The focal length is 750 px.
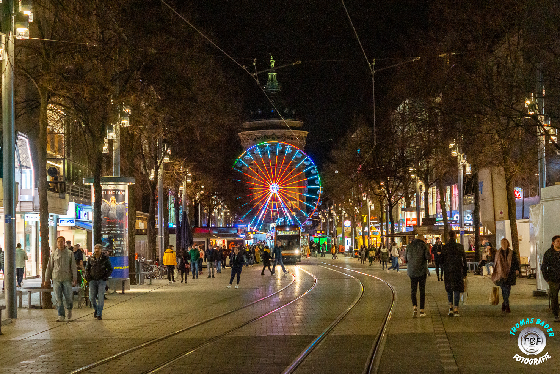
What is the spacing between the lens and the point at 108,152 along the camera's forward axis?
3064 centimetres

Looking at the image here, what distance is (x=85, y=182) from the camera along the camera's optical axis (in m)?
26.0

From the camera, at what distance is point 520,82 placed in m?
19.9

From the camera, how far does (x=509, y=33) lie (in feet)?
76.9

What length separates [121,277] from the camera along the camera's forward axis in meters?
26.0

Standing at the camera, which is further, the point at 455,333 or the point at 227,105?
the point at 227,105

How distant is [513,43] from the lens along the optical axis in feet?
90.5

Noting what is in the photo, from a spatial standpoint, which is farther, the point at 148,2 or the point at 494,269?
the point at 148,2

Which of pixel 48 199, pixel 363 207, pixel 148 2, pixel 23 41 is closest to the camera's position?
pixel 23 41

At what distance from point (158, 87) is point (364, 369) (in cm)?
1837

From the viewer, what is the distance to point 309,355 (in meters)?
10.3

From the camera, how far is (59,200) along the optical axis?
3284cm

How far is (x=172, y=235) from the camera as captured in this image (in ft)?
169

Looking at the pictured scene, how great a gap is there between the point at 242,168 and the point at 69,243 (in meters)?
42.7

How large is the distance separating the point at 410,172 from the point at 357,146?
1301cm

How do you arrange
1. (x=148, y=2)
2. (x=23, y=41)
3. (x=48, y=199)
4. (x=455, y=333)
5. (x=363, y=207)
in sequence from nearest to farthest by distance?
(x=455, y=333) → (x=23, y=41) → (x=148, y=2) → (x=48, y=199) → (x=363, y=207)

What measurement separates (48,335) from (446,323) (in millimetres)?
7207

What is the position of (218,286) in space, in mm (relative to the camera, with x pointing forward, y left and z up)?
(29094, 2375, -3850)

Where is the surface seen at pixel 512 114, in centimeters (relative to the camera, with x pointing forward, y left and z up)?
(2003, -622, 195)

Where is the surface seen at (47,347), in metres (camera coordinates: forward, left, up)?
(11.66, 3.63, -2.50)

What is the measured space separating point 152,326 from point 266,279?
20209mm

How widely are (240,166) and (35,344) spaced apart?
55.5 metres

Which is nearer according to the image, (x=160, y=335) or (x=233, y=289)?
(x=160, y=335)
